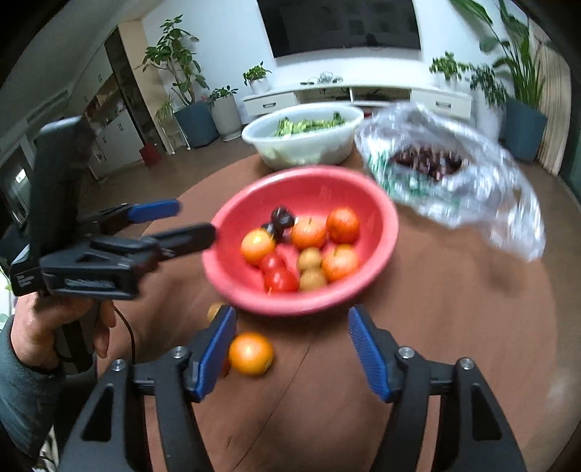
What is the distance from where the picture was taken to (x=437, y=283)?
0.19 meters

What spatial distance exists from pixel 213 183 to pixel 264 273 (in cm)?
30.8

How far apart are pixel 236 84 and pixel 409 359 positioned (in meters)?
2.48

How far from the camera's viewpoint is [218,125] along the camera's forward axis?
1956mm

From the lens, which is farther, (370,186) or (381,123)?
(381,123)

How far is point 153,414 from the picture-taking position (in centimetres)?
15.0

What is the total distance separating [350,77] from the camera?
59.21 inches

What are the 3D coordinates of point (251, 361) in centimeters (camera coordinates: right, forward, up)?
(-3.1, 15.6, -8.5)

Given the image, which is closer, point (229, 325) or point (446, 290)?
point (229, 325)

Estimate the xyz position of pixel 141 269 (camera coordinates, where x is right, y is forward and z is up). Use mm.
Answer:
(-76, 95, -9)

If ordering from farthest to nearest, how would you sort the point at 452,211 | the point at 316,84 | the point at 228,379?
1. the point at 316,84
2. the point at 452,211
3. the point at 228,379

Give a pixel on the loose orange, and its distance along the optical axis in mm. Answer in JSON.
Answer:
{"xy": [250, 353], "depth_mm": 158}

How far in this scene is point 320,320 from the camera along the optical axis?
196 millimetres

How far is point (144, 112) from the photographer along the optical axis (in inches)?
81.03

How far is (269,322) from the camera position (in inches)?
8.11

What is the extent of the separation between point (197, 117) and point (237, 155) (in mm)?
811

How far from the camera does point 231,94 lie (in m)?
1.75

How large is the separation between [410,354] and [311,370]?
0.381 feet
